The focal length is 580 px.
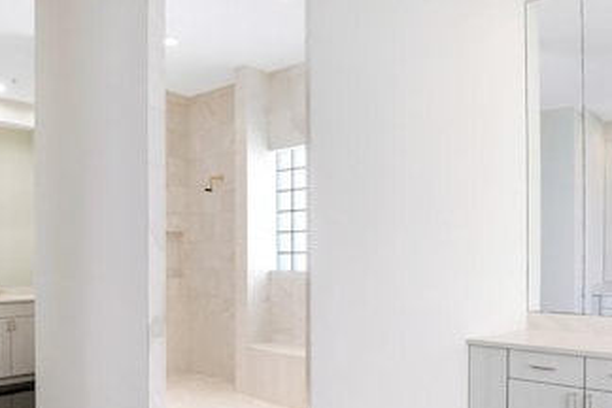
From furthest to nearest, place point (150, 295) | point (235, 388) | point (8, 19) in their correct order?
point (235, 388) > point (8, 19) > point (150, 295)

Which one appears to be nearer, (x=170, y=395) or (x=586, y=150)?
(x=586, y=150)

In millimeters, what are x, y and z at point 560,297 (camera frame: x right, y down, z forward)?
(1477, 561, 3501)

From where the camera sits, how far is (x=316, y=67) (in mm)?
2977

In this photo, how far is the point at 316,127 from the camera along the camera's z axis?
2.95 metres

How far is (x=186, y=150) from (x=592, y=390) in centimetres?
465

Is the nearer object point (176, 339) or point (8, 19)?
point (8, 19)

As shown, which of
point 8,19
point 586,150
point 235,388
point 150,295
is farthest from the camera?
point 235,388

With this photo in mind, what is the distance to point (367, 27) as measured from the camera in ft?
10.0

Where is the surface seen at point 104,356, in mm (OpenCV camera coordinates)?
(-1118, 841, 3052)

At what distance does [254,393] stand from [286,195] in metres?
1.93

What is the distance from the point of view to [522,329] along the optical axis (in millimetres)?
3501

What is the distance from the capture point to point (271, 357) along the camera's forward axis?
5.02 m

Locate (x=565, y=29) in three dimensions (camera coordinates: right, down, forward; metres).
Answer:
(1.51, -1.01, 3.69)

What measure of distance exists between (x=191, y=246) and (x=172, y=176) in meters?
0.77

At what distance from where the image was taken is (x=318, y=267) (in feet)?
9.44

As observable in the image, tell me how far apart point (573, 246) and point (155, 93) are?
2.55 metres

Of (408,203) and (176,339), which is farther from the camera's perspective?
(176,339)

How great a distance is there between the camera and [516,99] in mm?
3558

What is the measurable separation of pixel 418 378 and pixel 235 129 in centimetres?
340

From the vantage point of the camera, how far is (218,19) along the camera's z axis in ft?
14.5

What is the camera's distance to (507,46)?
352 centimetres

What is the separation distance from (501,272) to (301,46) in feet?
8.68
